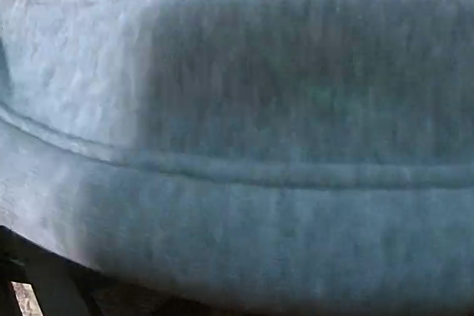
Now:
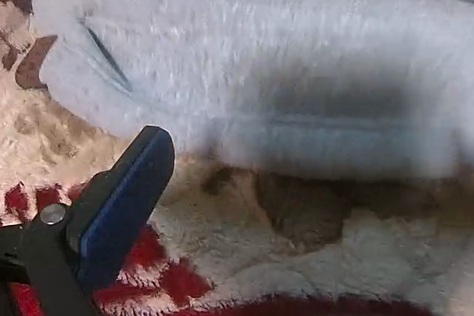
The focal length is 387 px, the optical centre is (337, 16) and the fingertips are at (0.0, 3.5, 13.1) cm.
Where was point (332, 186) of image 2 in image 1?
out of view
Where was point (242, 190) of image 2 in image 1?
out of view
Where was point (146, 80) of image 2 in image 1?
[37, 83]
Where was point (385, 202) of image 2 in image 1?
out of view
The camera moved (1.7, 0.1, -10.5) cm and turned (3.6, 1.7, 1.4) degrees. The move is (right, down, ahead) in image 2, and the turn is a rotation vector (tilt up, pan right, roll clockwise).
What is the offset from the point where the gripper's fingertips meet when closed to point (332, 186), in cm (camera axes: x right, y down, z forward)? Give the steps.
Same point in image 1: out of view, so can't triangulate
Depth: about 17.1 cm
Right of the camera: about -0.2 cm
Down from the camera: about 8.1 cm
From the fingertips = (right, down, depth) - fingertips = (-0.2, 8.1, 17.1) - (0.0, 3.5, 13.1) = (-0.2, 4.6, 4.0) cm
If I closed now, would that point be between the fingertips? no
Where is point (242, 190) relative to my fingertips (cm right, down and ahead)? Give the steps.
Same point in image 1: out of view, so can't triangulate
Depth: about 16.7 cm
Right of the camera: about -4.5 cm
Down from the camera: about 8.3 cm
From the fingertips = (right, down, depth) - fingertips = (-4.5, 8.3, 16.7) - (0.0, 3.5, 13.1) = (-4.5, 4.8, 3.6) cm
If I closed now, would that point be between the fingertips? no
